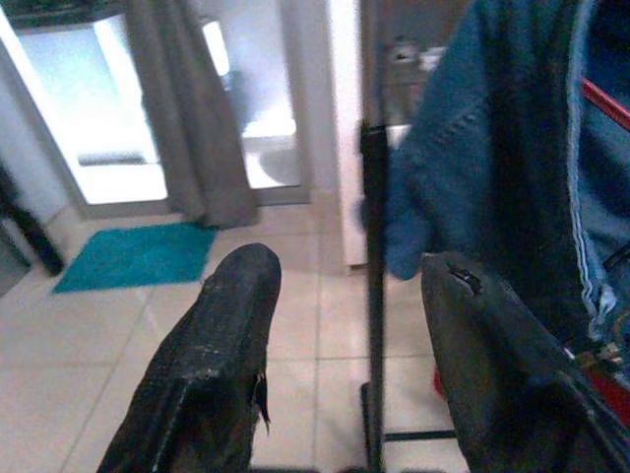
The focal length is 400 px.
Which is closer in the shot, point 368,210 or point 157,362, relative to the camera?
point 157,362

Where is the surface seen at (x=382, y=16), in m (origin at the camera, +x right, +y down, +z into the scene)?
(0.047, -0.164, 0.298)

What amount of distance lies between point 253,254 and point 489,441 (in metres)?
0.06

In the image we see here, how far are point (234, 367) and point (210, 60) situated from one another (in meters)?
1.26

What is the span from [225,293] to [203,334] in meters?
0.01

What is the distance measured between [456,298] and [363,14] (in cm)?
30.0

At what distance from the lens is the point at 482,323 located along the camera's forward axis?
7.1 cm

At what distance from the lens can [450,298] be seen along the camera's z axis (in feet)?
0.27

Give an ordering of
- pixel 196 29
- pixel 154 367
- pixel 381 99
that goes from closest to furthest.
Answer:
pixel 154 367
pixel 381 99
pixel 196 29

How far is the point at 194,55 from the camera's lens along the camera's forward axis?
1.14 m

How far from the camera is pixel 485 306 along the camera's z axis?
0.238 ft

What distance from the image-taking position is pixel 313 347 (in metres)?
1.10

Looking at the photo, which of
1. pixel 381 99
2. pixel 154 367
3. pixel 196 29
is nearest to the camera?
pixel 154 367

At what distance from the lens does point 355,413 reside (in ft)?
3.12

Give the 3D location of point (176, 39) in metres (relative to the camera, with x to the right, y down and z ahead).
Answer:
(-0.394, -0.548, 1.115)

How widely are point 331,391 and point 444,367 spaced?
3.221 ft

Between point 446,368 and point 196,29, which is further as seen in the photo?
point 196,29

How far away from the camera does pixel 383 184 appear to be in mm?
376

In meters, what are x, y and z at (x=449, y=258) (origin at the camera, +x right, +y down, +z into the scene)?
(0.028, 0.004, 0.088)

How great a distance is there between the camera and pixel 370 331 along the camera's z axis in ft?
1.86

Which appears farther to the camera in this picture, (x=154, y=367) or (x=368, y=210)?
(x=368, y=210)

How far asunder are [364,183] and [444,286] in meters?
0.31

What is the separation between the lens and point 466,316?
0.08m
